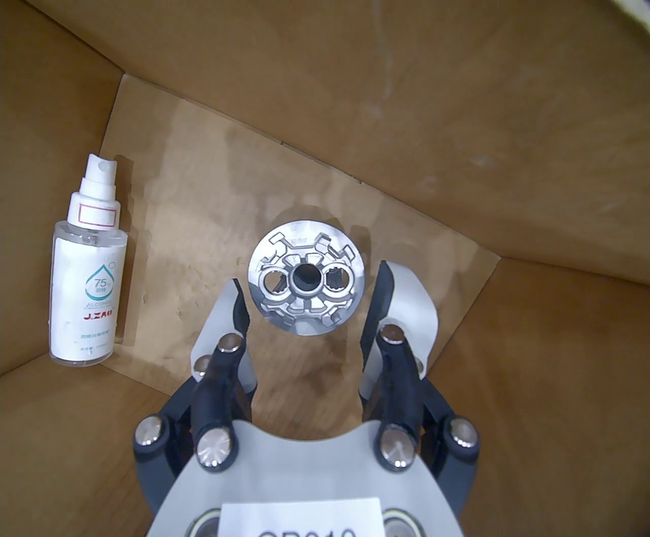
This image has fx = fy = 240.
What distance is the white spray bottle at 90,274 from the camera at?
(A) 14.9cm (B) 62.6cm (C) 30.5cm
A
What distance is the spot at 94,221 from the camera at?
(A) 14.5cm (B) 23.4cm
A
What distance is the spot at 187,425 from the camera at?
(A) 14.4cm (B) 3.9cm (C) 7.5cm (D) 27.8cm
C
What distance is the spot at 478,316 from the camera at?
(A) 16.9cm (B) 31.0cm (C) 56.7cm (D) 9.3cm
A
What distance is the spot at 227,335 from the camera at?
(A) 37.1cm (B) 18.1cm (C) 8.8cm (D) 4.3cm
C
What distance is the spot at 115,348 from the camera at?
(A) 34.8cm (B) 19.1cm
B
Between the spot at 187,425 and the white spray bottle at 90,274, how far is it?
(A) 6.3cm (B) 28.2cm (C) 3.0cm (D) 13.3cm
D
